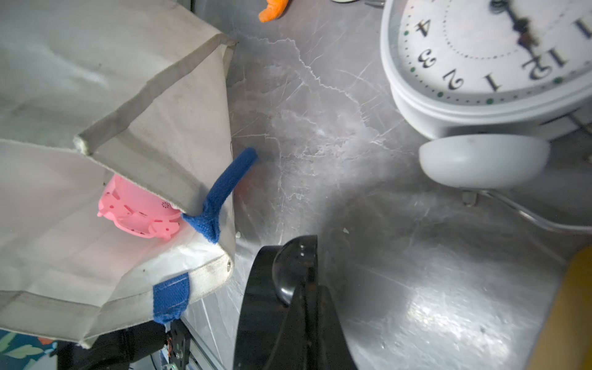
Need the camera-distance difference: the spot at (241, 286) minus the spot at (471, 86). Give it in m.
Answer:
Around 0.19 meters, I think.
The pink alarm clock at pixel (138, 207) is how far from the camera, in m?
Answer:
Roughly 0.27 meters.
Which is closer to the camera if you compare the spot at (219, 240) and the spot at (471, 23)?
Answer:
The spot at (471, 23), it seems.
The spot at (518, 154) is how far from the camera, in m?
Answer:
About 0.08 meters.
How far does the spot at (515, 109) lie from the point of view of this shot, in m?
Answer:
That's 0.08 meters.
